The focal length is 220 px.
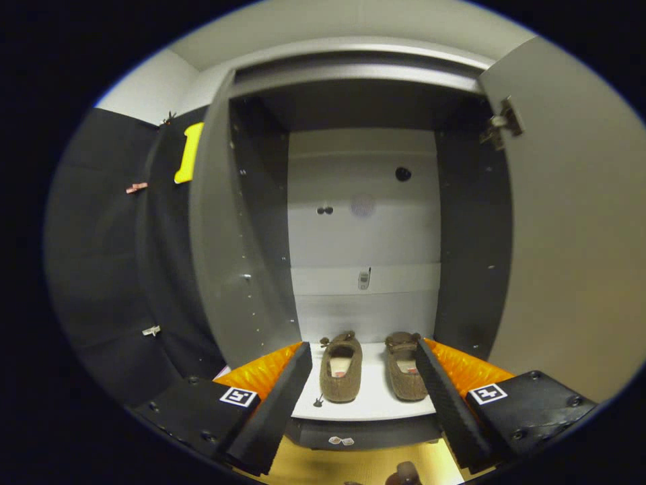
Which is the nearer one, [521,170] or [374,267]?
[521,170]

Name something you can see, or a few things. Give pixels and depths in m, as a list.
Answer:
- cabinet [361, 222]: 0.460 m
- white bottom shelf [367, 402]: 0.271 m

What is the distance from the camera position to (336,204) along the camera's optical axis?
0.466 meters

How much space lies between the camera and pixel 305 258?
1.576 ft

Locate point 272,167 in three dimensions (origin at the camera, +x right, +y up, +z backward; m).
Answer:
(-0.100, 0.161, -0.391)

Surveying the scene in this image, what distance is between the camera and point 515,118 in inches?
5.21

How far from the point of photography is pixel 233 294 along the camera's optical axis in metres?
0.256

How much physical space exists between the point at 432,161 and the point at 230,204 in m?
0.429

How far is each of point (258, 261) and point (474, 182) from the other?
36.5 cm

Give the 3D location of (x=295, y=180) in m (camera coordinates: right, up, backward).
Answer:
(-0.067, 0.157, -0.476)

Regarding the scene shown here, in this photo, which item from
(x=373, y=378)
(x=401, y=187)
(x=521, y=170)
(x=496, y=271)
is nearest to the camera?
(x=521, y=170)

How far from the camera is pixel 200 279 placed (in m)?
0.204

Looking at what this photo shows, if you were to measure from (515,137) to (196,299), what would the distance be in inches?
34.29

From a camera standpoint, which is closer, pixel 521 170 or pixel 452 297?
pixel 521 170

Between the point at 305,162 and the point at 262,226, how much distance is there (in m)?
0.220

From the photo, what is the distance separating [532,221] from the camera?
0.149 metres

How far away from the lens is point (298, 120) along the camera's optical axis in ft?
1.323

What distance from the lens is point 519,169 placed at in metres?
0.156
